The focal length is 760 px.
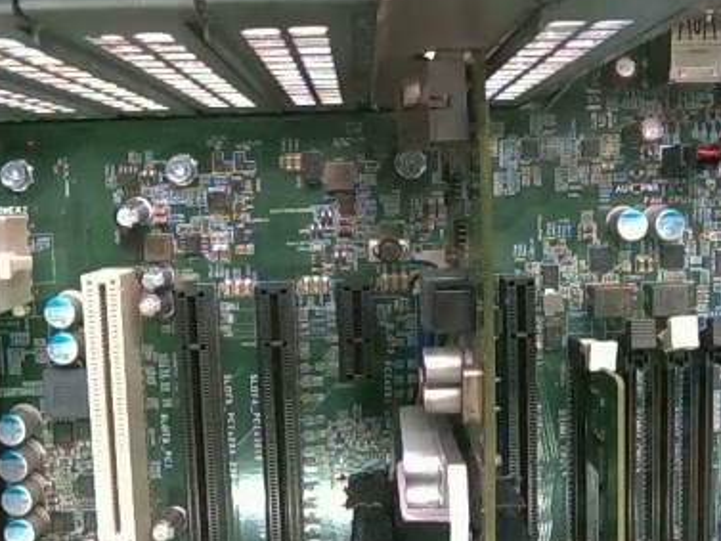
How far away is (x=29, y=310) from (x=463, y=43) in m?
0.14

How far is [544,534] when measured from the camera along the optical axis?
0.20 meters

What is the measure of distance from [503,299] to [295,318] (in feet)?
0.18

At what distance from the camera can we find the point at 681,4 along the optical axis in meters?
0.09

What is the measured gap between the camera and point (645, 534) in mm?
201

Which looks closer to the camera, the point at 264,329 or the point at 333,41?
the point at 333,41

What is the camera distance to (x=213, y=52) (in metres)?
0.11

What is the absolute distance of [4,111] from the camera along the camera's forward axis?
0.563 feet

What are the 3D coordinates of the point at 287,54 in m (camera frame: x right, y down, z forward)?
(-0.011, -0.033, 0.116)

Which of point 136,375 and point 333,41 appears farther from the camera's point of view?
point 136,375

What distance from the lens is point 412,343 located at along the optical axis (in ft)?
0.65

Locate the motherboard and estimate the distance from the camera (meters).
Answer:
(297, 228), 0.195 meters

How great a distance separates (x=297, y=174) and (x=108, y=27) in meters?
0.10

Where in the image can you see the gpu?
[479,245]

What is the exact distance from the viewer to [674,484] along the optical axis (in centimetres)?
19.9

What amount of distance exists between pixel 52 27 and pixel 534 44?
68 mm

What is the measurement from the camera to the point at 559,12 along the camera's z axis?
9.3 centimetres

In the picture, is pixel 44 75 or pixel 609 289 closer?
pixel 44 75

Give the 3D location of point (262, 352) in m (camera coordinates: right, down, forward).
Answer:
(-0.025, 0.021, 0.197)
